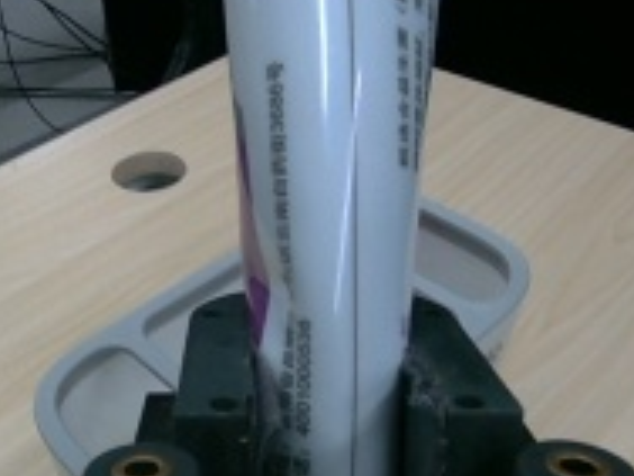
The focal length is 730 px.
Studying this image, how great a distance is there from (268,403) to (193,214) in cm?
36.9

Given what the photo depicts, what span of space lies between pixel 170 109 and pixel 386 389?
49.6 centimetres

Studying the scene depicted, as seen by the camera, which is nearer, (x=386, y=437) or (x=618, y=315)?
(x=386, y=437)

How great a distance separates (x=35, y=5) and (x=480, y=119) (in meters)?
1.914

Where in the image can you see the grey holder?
(99, 403)

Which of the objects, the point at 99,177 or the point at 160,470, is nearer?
the point at 160,470

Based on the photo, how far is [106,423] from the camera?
0.195 meters

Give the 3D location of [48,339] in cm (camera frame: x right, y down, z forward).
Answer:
(-13.5, 5.1, 35.6)

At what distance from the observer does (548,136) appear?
1.730 ft

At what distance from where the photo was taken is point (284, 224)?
8.1 cm

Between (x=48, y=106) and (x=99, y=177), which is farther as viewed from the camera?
(x=48, y=106)

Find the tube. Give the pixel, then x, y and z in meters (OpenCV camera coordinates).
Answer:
[335, 234], at (0.002, 0.000, 0.080)

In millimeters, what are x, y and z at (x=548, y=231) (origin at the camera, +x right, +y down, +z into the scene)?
(133, -3, 441)

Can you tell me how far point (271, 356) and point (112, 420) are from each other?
13.1cm

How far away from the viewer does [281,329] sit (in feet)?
0.271

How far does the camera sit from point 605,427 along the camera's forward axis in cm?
32.7

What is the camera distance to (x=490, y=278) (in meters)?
0.241

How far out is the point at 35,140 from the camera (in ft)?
5.642

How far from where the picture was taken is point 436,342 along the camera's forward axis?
0.294ft
